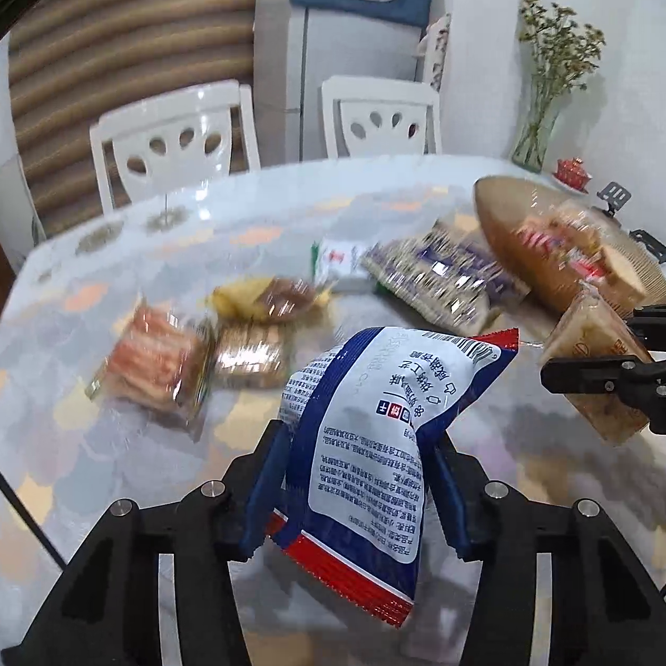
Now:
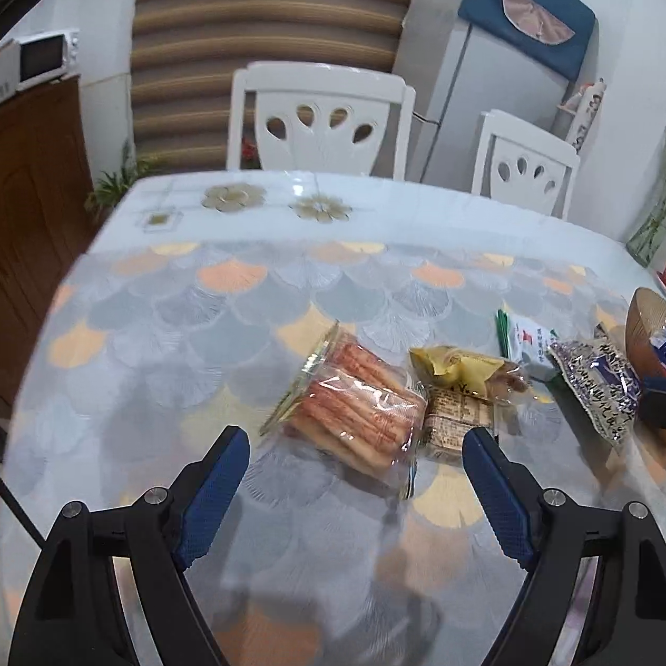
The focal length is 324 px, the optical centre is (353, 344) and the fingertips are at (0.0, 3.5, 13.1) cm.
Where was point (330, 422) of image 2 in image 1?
[122, 372]
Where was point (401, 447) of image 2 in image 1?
[174, 377]
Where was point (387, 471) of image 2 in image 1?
[167, 400]
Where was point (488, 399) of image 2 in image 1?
[270, 319]
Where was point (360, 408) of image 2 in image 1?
[142, 354]
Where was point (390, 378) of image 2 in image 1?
[166, 326]
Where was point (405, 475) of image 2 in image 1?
[193, 405]
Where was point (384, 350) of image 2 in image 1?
[193, 312]
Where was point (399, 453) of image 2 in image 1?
[173, 383]
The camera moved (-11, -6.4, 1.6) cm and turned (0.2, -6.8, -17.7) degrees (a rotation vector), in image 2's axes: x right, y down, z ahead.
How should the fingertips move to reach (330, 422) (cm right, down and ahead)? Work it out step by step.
In image 1: (122, 372)
Lens distortion: too large to triangulate
Depth by eye ≈ 16.5 cm
Right of the camera = (x − centre x) × depth ÷ focal length = (330 − 353) × 16.5 ÷ 324 = -1.2 cm
Down from the camera = (y − centre y) × depth ÷ focal length = (422 − 344) × 16.5 ÷ 324 = 4.0 cm
From the fingertips = (right, down, depth) − fingertips = (-1.2, 4.0, 16.5) − (0.0, 3.5, 13.1) = (-1.2, 0.5, 3.4) cm
Between the fingers? no
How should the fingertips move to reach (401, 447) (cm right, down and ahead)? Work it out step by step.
In image 1: (174, 377)
Lens distortion: too large to triangulate
Depth by eye ≈ 16.5 cm
Right of the camera ≈ 2.5 cm
Down from the camera ≈ 5.4 cm
From the fingertips = (right, down, depth) − fingertips = (2.5, 5.4, 16.5) − (0.0, 3.5, 13.1) = (2.5, 1.9, 3.4) cm
Between the fingers? no
